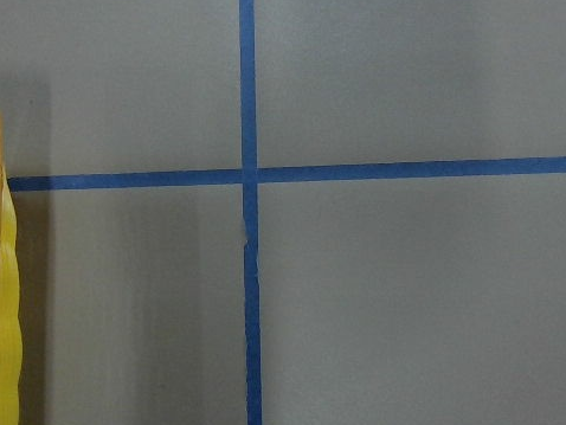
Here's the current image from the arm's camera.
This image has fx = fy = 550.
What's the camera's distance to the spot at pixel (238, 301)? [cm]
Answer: Looks like 36.6 cm.
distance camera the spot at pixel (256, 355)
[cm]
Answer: Roughly 36.4 cm from the viewpoint.
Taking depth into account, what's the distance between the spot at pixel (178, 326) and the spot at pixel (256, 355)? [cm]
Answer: I get 5.6 cm.
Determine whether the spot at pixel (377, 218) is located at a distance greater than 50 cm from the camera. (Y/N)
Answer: N
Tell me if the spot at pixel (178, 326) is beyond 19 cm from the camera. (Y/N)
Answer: Y
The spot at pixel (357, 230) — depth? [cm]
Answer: About 36.1 cm from the camera.
